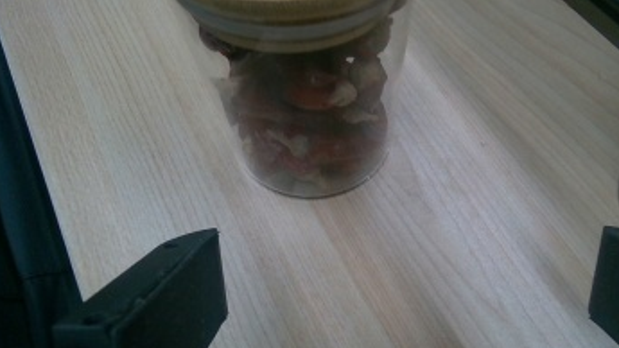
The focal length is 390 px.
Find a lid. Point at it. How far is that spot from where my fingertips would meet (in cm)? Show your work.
Where the fingertips would meet: pixel (399, 236), depth ≈ 11.2 cm
Lid: pixel (262, 24), depth ≈ 7.9 cm
Ahead = object depth - fingertip depth = 7.9 - 11.2 = -3.3 cm
Right of the fingertips ≈ -3.0 cm
Down from the fingertips ≈ -4.5 cm
Straight-line distance = √(ahead² + right² + down²) = √((-3.3)² + (-3.0)² + (-4.5)²) = 6.3 cm
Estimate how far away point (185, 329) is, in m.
0.070
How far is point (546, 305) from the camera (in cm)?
13.6
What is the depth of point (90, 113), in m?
0.161
